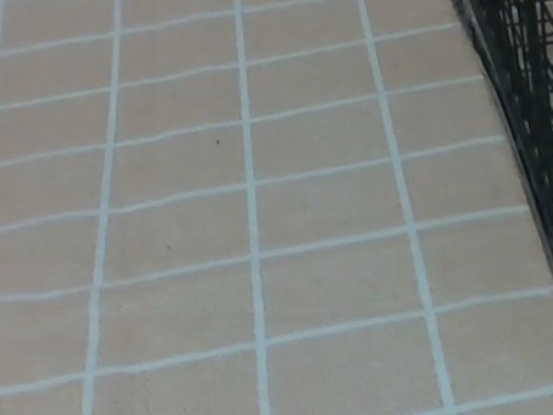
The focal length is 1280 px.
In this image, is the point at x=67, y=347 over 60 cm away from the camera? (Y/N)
N
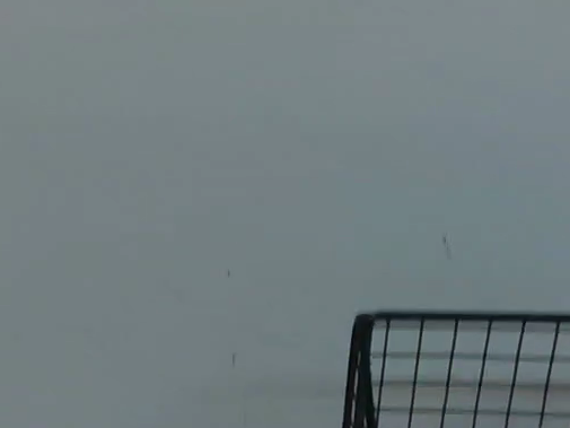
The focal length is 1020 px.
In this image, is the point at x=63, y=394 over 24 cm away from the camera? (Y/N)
Y
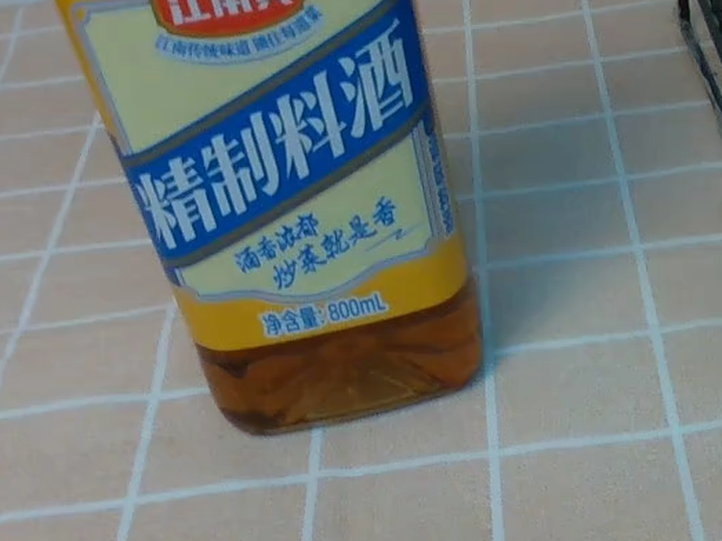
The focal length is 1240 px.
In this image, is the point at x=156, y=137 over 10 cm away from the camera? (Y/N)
Y
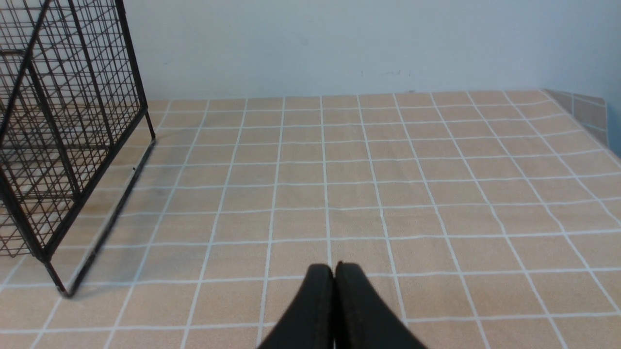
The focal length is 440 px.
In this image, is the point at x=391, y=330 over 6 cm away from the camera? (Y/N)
Y
